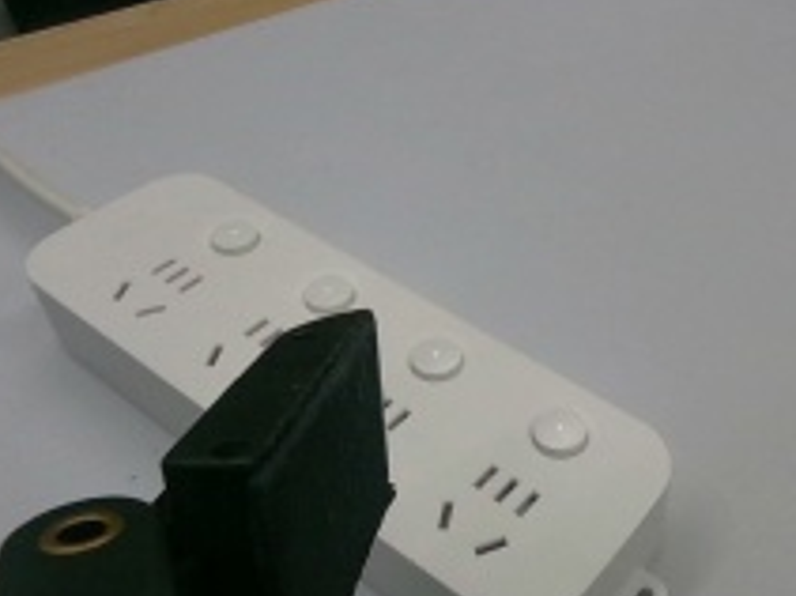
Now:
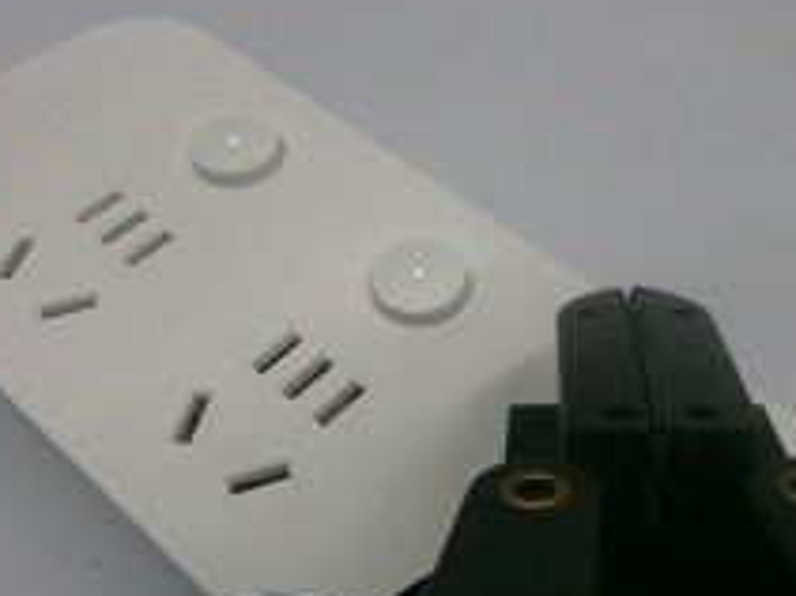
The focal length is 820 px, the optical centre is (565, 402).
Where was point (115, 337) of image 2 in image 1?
[175, 323]
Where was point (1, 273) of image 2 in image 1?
[116, 297]
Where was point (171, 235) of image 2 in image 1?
[202, 278]
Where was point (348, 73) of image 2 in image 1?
[300, 201]
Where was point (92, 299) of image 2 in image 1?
[162, 308]
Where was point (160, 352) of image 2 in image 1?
[198, 329]
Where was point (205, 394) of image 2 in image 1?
[221, 345]
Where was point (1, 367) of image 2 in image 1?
[119, 337]
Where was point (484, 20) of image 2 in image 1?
[385, 169]
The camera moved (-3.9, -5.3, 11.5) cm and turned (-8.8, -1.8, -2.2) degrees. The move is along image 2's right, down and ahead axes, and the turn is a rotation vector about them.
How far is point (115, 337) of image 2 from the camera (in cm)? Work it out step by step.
In image 1: (175, 323)
Lens distortion: small
Corrected for the turn = (175, 323) rotated by (8.8, 1.8, 2.2) degrees = (201, 180)
Disparity in y = 180 - 337 = -157 px
Pixels from centre = 180 - 402 = -222 px
Depth = (focal length * move down - pixels from centre * move ahead) / disparity = (820 * (-5.3) - (-222) * 11.5) / (-157) = (-4346 - (-2553)) / (-157) = -1793 / (-157) = 11.4 cm
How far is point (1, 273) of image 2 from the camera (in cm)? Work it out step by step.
In image 1: (116, 297)
Lens distortion: small
Corrected for the turn = (116, 297) rotated by (8.8, 1.8, 2.2) degrees = (141, 151)
Disparity in x = 141 - 1 = 140 px
Pixels from centre = 141 - 565 = -424 px
Depth = (focal length * move right - pixels from centre * move ahead) / disparity = (820 * (-3.9) - (-424) * 11.5) / 140 = (-3198 - (-4876)) / 140 = 1678 / 140 = 12.0 cm
